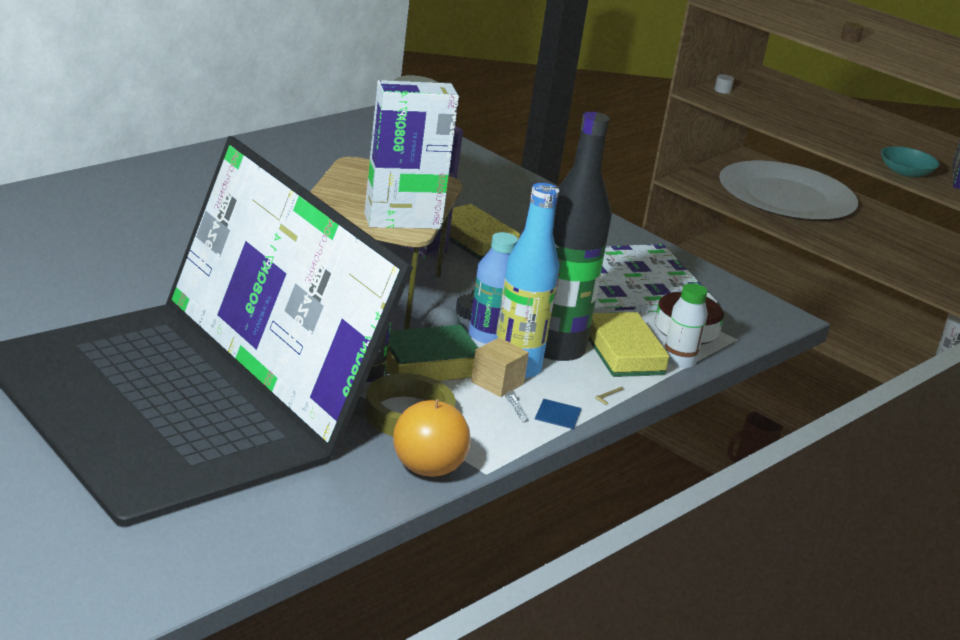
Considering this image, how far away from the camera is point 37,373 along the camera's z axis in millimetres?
1603

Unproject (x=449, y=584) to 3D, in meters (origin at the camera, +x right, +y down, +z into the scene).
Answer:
(-0.052, 0.451, 2.532)

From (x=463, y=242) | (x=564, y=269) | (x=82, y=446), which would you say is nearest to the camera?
(x=82, y=446)

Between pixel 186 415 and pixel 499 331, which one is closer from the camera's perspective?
pixel 186 415

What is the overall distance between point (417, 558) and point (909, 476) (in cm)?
125.8

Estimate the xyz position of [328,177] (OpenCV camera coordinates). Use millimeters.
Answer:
(-189, -178, 1853)

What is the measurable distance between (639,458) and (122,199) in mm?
1299

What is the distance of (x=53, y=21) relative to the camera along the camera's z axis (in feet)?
6.470

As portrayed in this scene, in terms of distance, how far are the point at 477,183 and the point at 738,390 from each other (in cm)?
88.2

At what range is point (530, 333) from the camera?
5.649 ft

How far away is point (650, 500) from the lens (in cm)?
282.8

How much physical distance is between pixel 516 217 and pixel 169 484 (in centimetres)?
83.5

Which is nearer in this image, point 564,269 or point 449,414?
point 449,414

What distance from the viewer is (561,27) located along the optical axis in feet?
11.934

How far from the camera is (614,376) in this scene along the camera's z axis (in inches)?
70.04

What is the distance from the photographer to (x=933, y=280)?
2591 millimetres

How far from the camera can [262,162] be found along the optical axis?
1.669m
